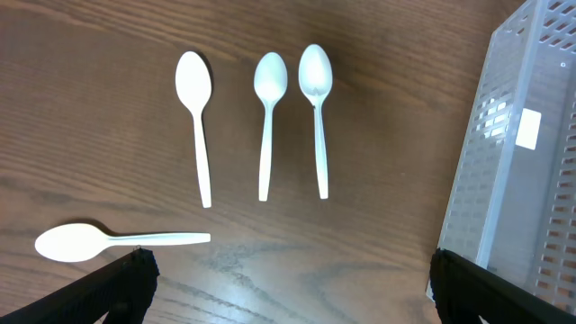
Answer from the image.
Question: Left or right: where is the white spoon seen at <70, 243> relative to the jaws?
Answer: left

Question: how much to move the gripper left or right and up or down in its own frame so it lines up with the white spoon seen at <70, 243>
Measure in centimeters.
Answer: 22.7cm left, 13.5cm down

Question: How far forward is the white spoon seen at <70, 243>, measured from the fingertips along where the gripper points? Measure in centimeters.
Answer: 16.1cm

